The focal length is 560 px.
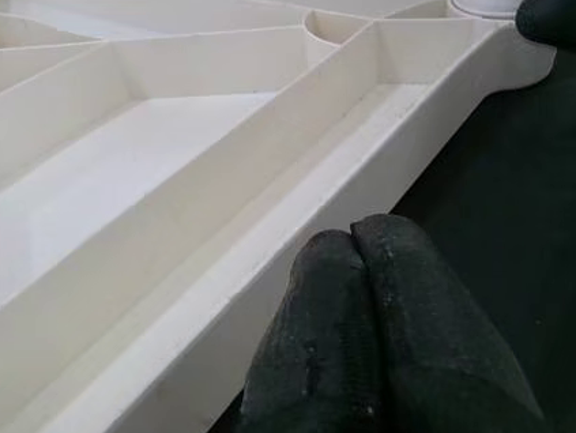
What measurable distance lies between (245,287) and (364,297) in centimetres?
5.8

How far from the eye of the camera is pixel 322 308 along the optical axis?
0.068 metres

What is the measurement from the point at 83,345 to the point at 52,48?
149 mm

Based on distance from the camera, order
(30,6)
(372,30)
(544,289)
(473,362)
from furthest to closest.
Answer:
(30,6)
(372,30)
(544,289)
(473,362)

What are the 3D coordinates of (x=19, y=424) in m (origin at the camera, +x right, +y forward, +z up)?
(-0.061, 0.131, -0.047)

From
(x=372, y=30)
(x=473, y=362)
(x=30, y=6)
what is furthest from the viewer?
(x=30, y=6)

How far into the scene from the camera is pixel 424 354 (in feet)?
0.204

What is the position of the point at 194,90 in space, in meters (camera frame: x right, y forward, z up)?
(-0.042, 0.244, 0.056)

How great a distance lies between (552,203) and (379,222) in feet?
0.420

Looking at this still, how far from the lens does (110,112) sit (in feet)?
0.802

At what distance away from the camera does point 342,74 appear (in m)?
0.208

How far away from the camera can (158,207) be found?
0.512 ft

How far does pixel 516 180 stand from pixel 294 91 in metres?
0.088

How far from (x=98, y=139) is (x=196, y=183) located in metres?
0.088

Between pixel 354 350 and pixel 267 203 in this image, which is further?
pixel 267 203

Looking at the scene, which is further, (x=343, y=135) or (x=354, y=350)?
(x=343, y=135)

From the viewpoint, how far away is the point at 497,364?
61mm

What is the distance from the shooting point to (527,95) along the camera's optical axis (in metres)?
0.229

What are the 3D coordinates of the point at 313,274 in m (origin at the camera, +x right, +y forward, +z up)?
(0.003, 0.075, -0.008)

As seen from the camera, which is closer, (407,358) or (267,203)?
(407,358)

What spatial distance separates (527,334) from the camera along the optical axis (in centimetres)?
15.5

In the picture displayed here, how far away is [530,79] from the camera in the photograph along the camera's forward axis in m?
0.230
